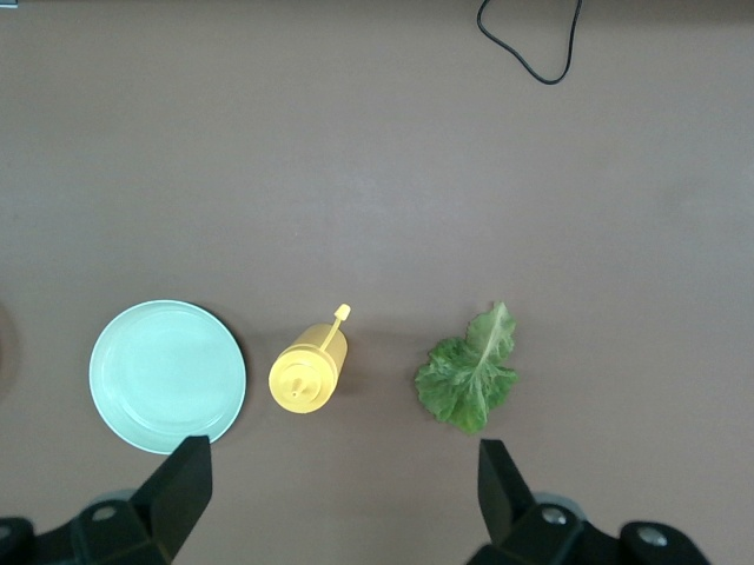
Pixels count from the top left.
After rotating the image 180 degrees, does the lettuce appear to the left of the bottle at pixel [309, 371]? -> yes
Which way does the mint-green plate at pixel [167, 376] travel if it's shoved inward, toward the photo's middle, right or left? -> right
Swinging the camera left or right would put the mint-green plate at pixel [167, 376] farther from the centre of view. Which is it? -> right
If a box is put right beside the bottle at pixel [309, 371] on its right-hand side in the picture, is it horizontally closer to the lettuce than the bottle at pixel [309, 371] is? -> yes
